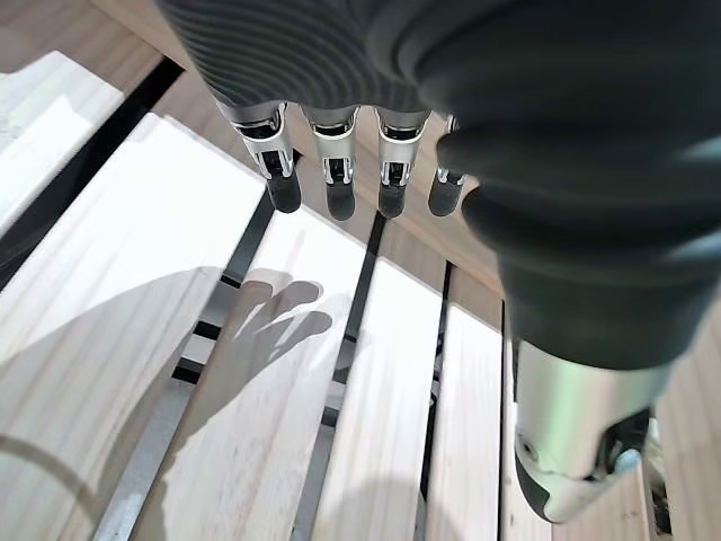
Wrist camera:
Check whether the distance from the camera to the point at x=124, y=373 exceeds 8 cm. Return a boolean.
true
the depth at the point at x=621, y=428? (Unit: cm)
7.9 cm or so.
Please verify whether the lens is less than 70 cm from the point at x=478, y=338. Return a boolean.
true
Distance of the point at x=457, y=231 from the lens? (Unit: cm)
About 32.2 cm.
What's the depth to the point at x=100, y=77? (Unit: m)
Roughly 0.202 m.
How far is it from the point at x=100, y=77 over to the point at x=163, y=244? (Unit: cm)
I get 10.3 cm.
